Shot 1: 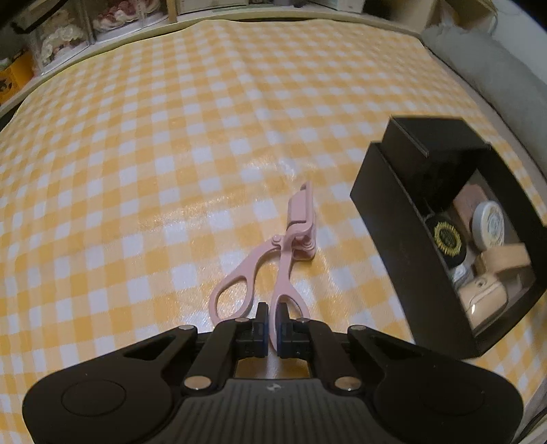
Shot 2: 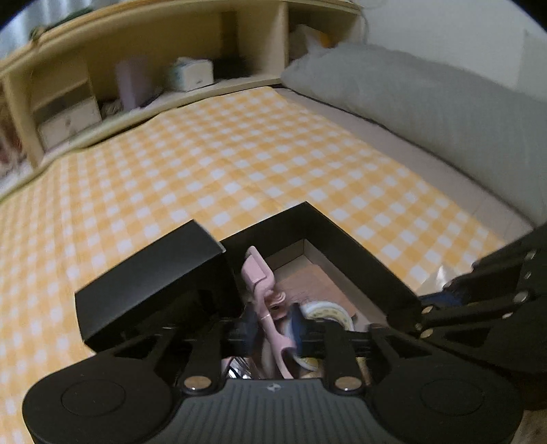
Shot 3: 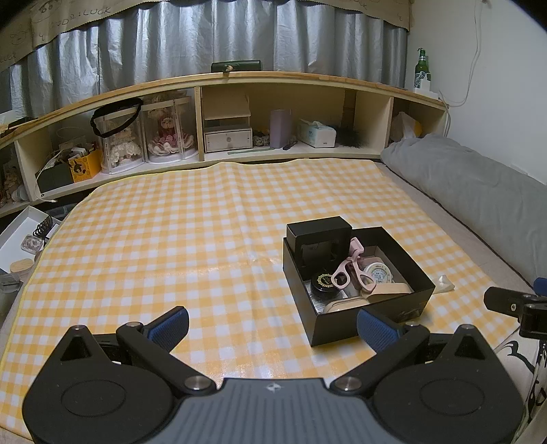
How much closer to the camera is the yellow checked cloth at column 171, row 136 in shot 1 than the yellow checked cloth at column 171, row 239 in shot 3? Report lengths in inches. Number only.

10.3

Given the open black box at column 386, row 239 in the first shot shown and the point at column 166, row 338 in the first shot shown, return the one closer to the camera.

point at column 166, row 338 in the first shot shown

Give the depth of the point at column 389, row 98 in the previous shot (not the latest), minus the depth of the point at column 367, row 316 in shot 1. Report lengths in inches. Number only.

9.2

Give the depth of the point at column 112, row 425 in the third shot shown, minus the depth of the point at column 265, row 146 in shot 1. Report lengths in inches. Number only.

-8.0

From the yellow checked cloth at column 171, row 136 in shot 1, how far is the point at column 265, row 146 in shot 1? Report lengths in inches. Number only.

4.0

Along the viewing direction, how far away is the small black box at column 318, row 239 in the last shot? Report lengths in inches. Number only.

15.3

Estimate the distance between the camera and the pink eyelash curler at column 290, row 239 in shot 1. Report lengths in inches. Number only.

6.7

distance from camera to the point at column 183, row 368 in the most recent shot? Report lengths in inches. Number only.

2.7

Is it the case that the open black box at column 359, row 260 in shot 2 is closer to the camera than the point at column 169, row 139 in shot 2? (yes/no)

Yes

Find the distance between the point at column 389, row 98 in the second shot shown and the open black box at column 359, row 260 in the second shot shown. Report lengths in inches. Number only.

16.8

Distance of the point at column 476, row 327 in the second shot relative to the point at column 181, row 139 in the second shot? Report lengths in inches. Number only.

18.5

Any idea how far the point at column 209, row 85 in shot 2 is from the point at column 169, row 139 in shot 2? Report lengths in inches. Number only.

11.8

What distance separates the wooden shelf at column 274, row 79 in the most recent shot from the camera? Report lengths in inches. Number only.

25.3

